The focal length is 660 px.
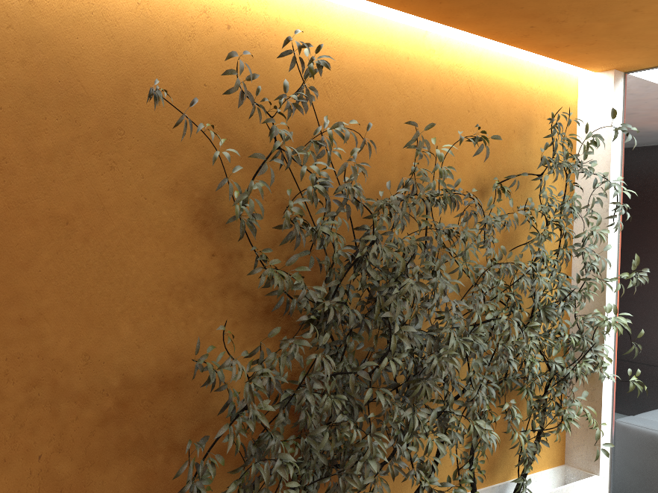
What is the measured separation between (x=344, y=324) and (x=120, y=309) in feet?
3.25

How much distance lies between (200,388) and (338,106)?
148 cm

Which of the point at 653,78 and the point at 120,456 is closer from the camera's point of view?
the point at 120,456

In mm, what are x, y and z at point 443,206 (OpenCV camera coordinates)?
(578, -203, 3344)

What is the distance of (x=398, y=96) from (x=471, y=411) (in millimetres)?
1649

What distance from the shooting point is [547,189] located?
4.26m

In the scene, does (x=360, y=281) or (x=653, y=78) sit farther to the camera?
(x=653, y=78)

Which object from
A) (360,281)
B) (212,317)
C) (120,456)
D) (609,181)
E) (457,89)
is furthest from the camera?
(609,181)

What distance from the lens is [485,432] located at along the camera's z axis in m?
3.32

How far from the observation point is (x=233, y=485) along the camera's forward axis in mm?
2453

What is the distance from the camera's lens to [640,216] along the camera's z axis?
736cm

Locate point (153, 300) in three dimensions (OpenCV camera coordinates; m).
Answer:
(-0.72, 0.22, 2.70)

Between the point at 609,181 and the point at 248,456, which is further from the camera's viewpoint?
the point at 609,181

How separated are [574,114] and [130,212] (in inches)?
122

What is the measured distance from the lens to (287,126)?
2852 millimetres

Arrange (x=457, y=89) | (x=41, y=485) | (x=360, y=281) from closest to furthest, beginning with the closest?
(x=41, y=485)
(x=360, y=281)
(x=457, y=89)

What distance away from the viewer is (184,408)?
2798mm

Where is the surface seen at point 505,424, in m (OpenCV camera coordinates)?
(1.08, 1.09, 4.08)

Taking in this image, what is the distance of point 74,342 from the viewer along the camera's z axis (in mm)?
2518

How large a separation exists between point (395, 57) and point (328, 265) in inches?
48.6

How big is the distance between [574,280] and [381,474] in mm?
2177

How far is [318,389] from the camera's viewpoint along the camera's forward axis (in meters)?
3.22

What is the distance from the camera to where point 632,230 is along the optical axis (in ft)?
24.4
